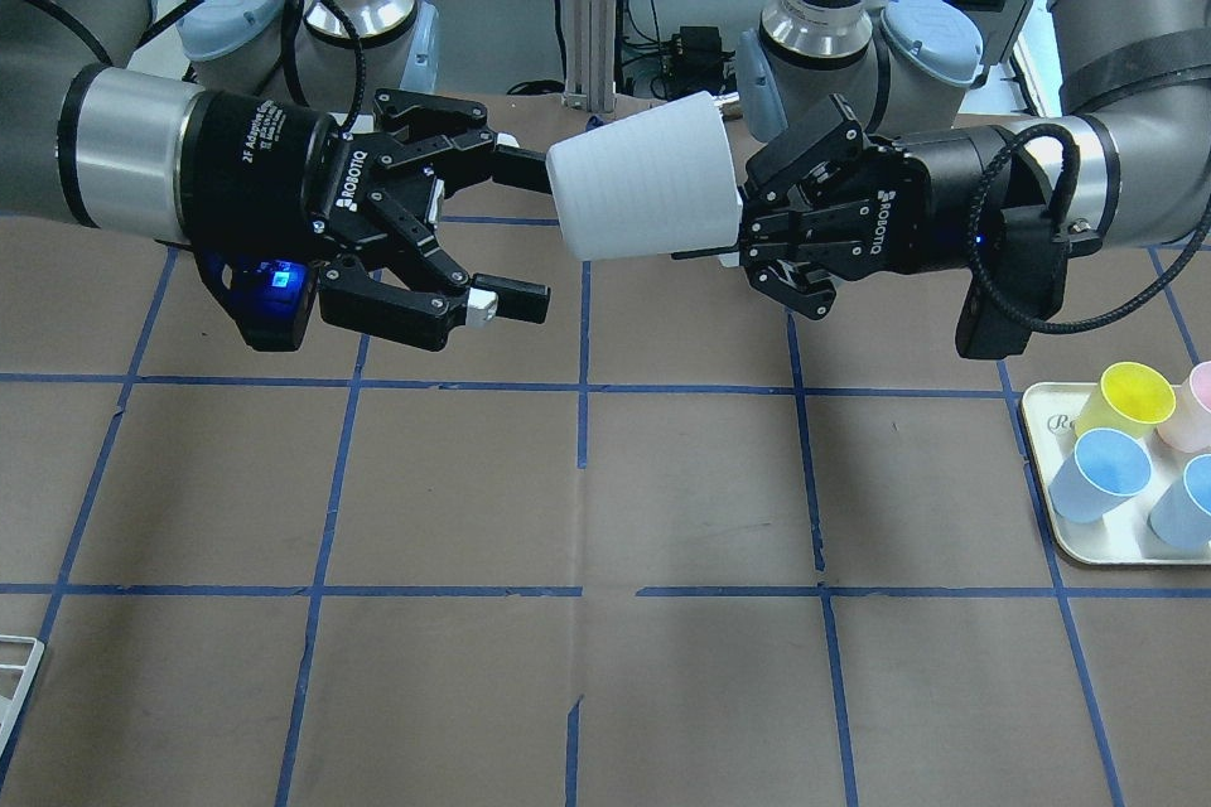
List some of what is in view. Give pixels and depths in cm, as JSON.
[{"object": "aluminium frame post", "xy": [590, 85], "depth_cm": 116.0}]
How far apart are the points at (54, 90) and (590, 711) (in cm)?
60.2
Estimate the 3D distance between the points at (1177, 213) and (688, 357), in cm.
57.8
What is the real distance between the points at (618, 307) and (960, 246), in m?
0.600
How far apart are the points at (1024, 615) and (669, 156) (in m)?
0.640
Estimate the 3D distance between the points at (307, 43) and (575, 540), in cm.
57.9
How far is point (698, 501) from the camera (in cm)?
90.5
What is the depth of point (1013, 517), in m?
0.909
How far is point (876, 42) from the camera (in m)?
0.928
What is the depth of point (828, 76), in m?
0.905
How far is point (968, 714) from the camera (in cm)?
80.9
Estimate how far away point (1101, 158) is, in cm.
45.6
